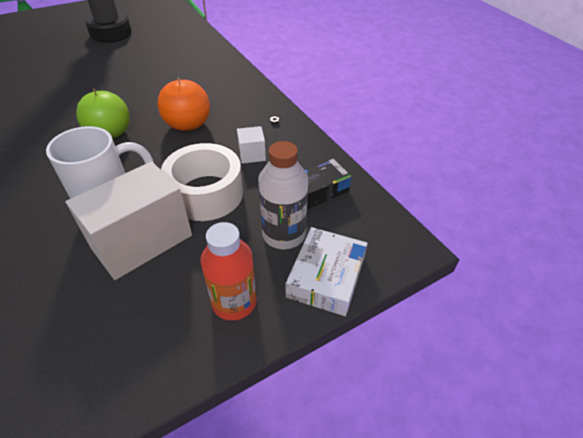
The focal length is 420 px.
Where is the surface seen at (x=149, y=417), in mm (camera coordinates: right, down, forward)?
(-131, 182, 386)

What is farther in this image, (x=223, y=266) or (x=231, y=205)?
(x=231, y=205)

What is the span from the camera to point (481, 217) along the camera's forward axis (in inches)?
61.77

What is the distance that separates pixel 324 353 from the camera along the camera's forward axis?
1.198 m

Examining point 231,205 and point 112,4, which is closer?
point 231,205

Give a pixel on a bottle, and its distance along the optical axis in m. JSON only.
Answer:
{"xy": [228, 272], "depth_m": 0.395}

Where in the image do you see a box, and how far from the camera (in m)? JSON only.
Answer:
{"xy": [326, 182], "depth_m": 0.561}

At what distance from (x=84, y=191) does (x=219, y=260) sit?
207 mm

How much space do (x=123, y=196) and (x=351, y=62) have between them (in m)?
2.175

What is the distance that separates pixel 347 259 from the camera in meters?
0.473

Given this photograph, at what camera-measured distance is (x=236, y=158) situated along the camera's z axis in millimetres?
566

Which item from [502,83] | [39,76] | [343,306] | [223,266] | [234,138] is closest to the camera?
[223,266]

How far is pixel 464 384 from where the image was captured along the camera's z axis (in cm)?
113.9

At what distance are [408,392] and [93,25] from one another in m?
1.156

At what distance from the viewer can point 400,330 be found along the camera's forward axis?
1250mm

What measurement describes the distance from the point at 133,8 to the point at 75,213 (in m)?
0.779

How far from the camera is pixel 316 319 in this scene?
0.455 m

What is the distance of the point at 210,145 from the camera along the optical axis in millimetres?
585

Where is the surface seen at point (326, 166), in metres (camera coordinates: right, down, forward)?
(0.049, -0.072, 0.583)
